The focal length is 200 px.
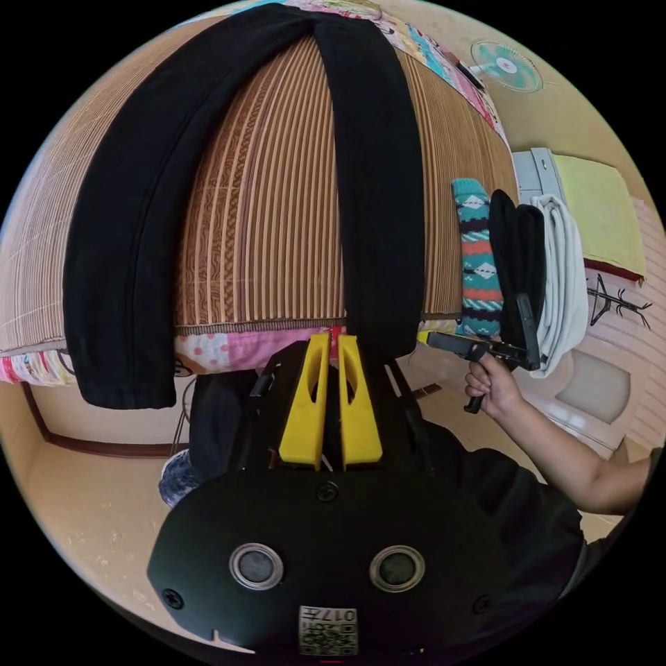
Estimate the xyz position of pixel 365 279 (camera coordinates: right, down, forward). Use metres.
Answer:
(0.042, -0.087, 0.274)

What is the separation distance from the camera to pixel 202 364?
0.223m

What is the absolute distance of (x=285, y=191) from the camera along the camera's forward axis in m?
0.200

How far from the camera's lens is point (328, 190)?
224 millimetres

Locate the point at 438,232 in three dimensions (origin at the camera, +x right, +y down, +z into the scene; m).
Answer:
(0.218, -0.229, 0.348)

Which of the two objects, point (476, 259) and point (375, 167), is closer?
point (375, 167)

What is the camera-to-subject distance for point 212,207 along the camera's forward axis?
0.558ft

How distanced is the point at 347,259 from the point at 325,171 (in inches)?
5.44

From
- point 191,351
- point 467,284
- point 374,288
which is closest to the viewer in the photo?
point 191,351

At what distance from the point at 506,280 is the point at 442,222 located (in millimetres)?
188

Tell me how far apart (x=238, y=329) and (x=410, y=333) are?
0.920 ft

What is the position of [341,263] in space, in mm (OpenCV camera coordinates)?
(7, -107, 260)

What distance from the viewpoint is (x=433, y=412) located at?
1.263 metres

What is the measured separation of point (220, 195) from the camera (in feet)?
0.556

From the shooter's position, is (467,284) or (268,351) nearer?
(268,351)

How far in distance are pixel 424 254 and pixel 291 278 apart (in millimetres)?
244

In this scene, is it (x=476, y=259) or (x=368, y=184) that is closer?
(x=368, y=184)

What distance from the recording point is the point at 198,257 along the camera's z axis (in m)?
0.181

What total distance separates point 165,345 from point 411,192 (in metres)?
0.425

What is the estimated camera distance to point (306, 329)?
0.263m

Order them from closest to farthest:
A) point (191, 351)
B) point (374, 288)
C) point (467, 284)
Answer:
point (191, 351) < point (374, 288) < point (467, 284)

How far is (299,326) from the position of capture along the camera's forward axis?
254mm

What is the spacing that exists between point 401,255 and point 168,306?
0.333 m
